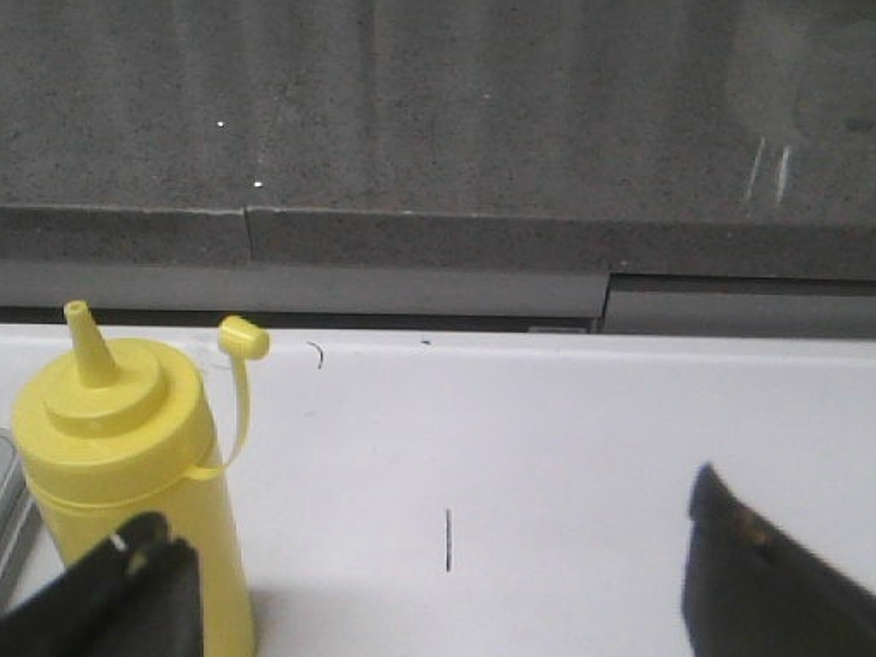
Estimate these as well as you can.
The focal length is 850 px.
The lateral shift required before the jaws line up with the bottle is 9.8 centimetres to the left.
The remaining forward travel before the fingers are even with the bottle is 13.8 centimetres.
